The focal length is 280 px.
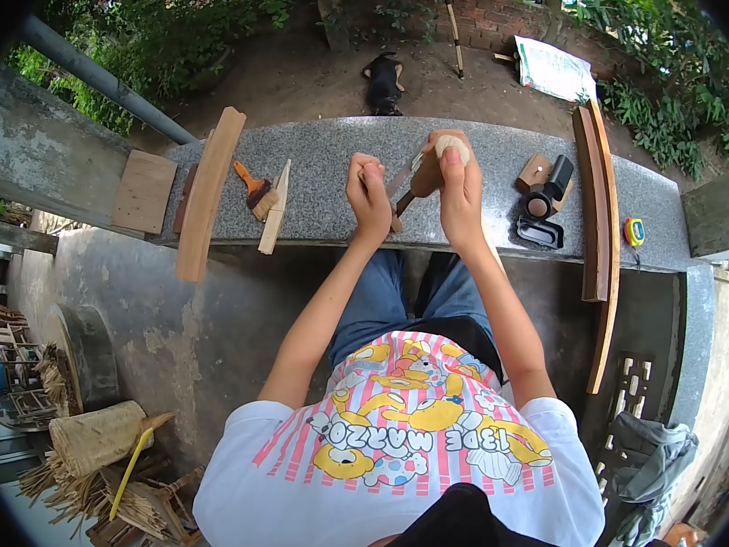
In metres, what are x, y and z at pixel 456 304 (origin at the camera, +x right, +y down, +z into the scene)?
(0.198, 0.066, 0.579)

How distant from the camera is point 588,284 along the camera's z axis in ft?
1.413

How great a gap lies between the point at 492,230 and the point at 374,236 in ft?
0.880

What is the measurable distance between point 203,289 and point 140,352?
69.5 cm

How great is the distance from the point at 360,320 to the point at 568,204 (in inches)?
20.88

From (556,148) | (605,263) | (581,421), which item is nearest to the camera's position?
(605,263)

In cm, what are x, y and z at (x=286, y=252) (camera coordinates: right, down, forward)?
(-39.8, -10.8, 138.0)

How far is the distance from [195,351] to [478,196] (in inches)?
56.50

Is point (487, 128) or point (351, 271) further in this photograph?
point (487, 128)

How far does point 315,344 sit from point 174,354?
1.292 metres

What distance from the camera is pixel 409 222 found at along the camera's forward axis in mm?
522

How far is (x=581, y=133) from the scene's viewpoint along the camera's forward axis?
1.482ft

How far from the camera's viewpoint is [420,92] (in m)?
1.613

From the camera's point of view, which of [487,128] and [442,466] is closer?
[442,466]

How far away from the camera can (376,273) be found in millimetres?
644

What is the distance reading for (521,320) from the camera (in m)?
0.312

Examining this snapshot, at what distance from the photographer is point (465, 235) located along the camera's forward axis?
0.270m

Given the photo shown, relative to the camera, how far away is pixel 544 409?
25.2 centimetres

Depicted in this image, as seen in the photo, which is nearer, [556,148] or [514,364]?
[514,364]

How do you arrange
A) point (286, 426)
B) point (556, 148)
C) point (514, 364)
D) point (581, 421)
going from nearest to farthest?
point (286, 426) → point (514, 364) → point (556, 148) → point (581, 421)

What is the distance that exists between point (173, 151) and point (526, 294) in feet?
4.640

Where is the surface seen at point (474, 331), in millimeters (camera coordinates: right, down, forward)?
(187, 98, 442)

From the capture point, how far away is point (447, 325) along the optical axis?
444 millimetres
